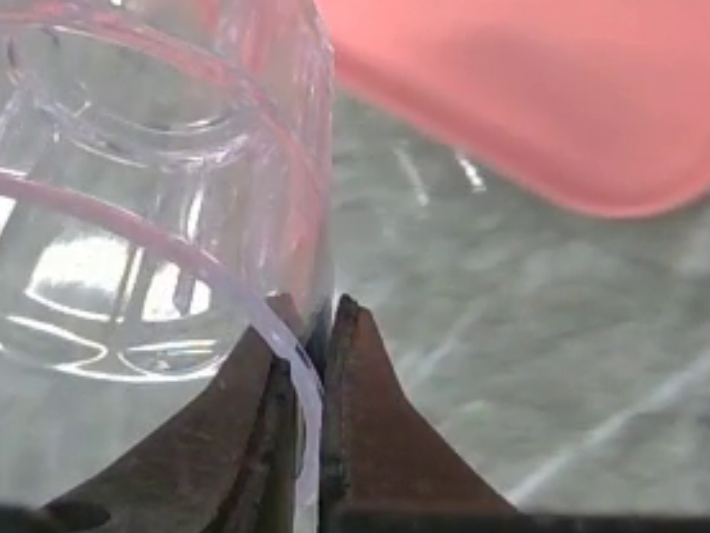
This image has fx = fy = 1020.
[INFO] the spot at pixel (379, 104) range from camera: 282 millimetres
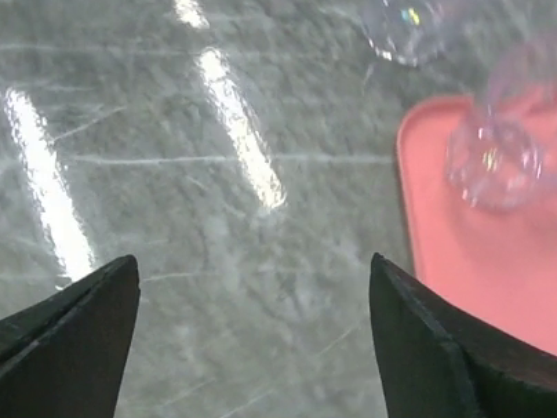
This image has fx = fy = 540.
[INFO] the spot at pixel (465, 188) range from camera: 359 millimetres
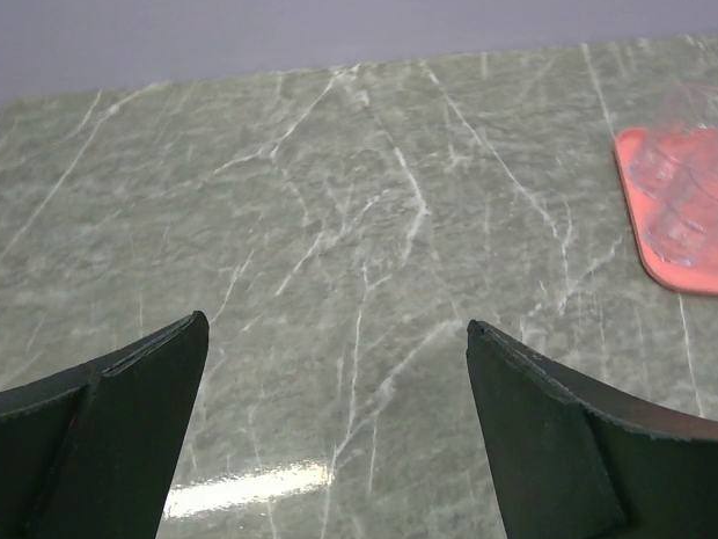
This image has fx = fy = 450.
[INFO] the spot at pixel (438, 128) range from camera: 542 millimetres
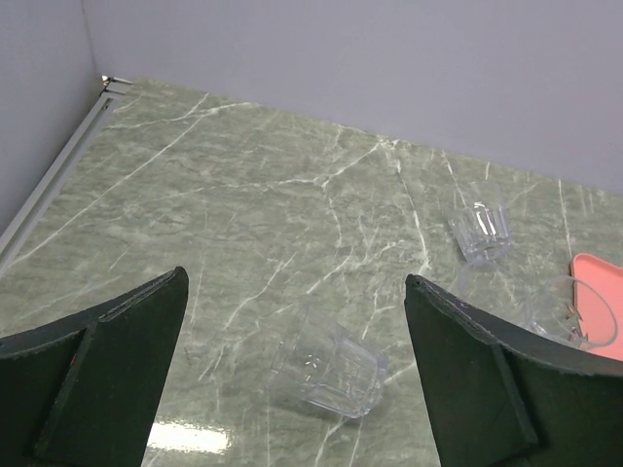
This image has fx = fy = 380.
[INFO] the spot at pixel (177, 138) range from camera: 546 millimetres
